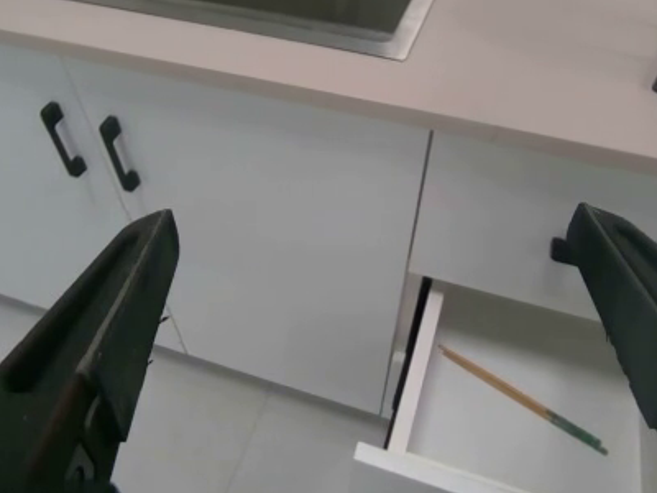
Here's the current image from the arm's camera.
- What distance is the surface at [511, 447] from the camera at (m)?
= 0.685
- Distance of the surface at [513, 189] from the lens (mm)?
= 504
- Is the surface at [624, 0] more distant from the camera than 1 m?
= nope
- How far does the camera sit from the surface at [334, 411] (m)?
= 1.085
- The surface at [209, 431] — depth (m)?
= 1.064
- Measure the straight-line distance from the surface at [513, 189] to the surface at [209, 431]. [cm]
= 81.2
